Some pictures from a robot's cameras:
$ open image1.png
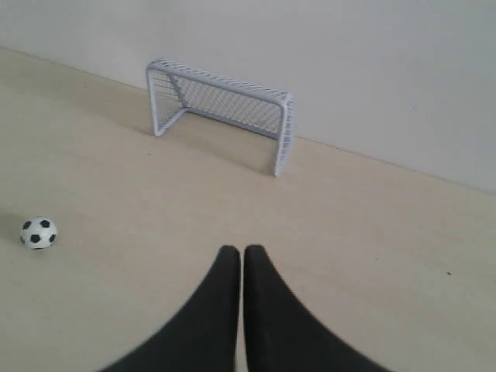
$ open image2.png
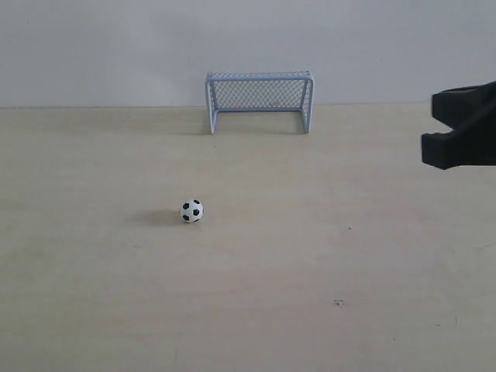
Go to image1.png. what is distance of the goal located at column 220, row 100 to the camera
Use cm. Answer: Its depth is about 60.6 centimetres.
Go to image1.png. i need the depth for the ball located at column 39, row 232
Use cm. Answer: The camera is 40.7 centimetres from the ball located at column 39, row 232.
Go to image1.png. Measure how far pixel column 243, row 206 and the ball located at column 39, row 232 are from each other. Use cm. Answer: It comes to 23.4 centimetres.
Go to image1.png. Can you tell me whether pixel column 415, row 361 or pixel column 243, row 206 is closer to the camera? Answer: It looks like pixel column 415, row 361 is nearer.
